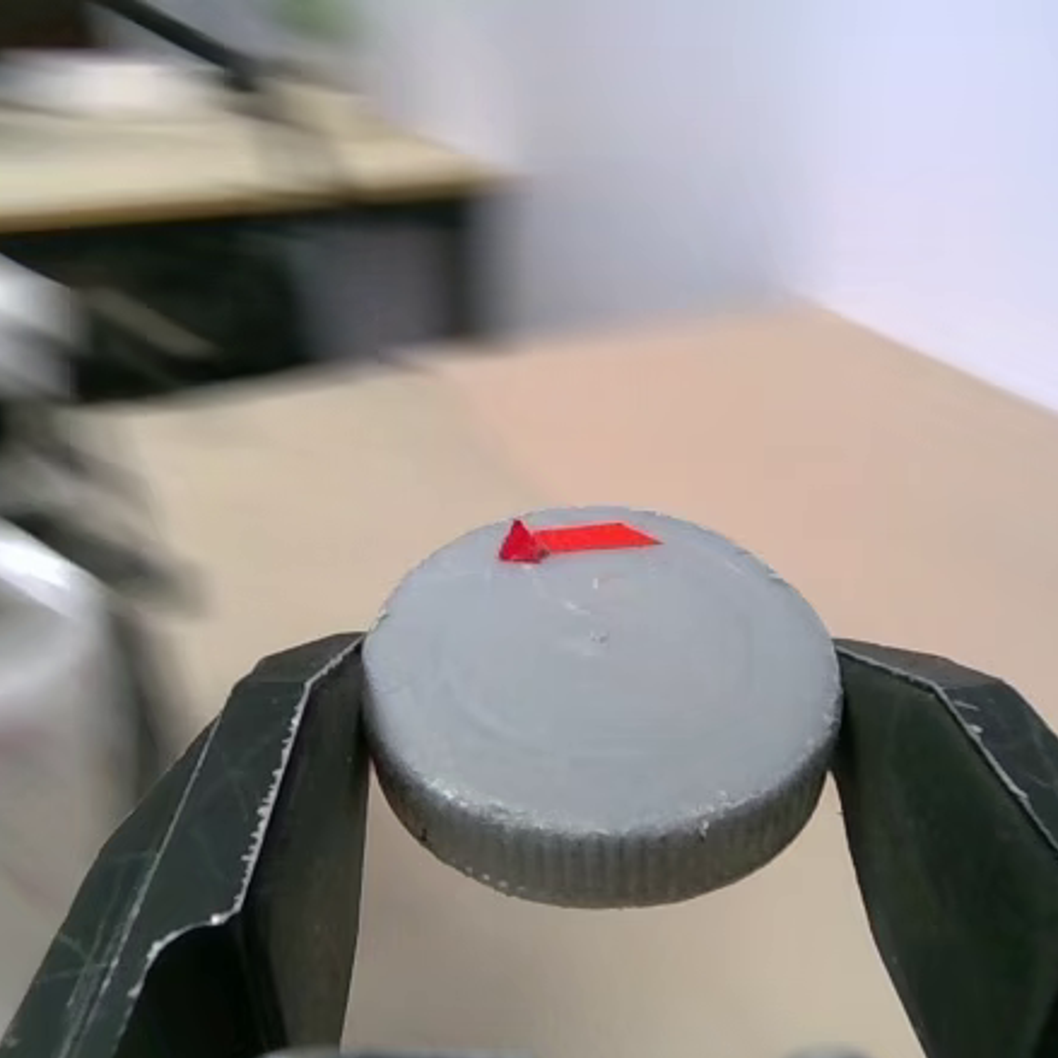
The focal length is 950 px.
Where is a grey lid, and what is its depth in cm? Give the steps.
Position in the image: (606, 724)
Endpoints: (367, 707), (839, 707)
Size in pixels = 839 - 367 = 472 px
Real size ≈ 4.4 cm
Distance = focal length · real size / size in pixels = 950 · 4.4 / 472 = 8.9 cm
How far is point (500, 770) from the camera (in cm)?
8.2
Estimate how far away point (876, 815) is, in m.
0.09
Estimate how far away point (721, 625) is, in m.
0.10
